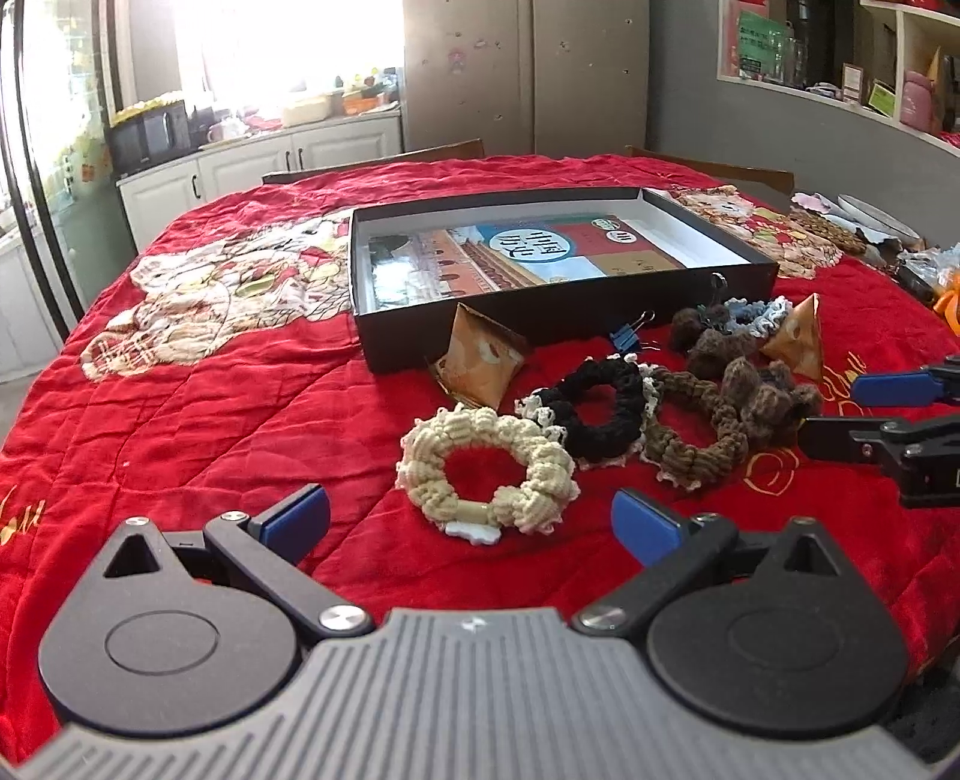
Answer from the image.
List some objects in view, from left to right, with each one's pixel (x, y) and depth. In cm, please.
1. black microwave: [157, 135]; 136.4 cm
2. black shallow box: [415, 336]; 24.7 cm
3. wooden chair: [474, 149]; 82.3 cm
4. cream scrunchie: [538, 503]; 15.7 cm
5. black scrunchie: [612, 440]; 18.9 cm
6. blue binder clip: [626, 339]; 26.9 cm
7. brown scrunchie: [689, 467]; 17.4 cm
8. brown scrunchie: [696, 333]; 25.0 cm
9. light blue scrunchie: [760, 319]; 24.9 cm
10. brown scrunchie: [771, 406]; 18.5 cm
11. wooden chair: [783, 182]; 83.6 cm

